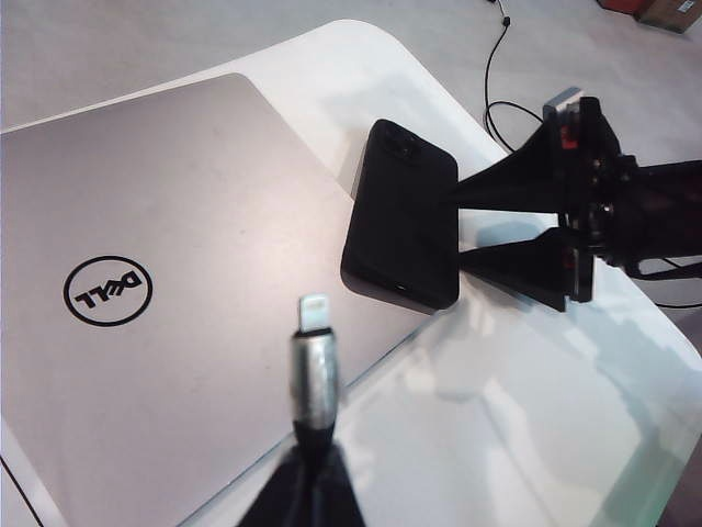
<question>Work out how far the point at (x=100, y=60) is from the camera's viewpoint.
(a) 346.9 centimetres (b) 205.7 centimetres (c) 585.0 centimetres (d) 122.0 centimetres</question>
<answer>(d) 122.0 centimetres</answer>
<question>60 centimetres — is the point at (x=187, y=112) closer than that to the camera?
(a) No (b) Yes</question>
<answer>(b) Yes</answer>
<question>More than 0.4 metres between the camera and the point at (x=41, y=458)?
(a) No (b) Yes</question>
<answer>(a) No</answer>
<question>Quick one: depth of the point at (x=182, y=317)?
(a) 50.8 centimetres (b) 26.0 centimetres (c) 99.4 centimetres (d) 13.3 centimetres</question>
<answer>(b) 26.0 centimetres</answer>
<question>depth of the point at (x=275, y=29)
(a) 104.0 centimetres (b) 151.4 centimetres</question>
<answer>(b) 151.4 centimetres</answer>
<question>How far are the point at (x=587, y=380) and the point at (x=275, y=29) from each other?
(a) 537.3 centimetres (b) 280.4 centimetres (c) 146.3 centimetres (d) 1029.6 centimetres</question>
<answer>(c) 146.3 centimetres</answer>
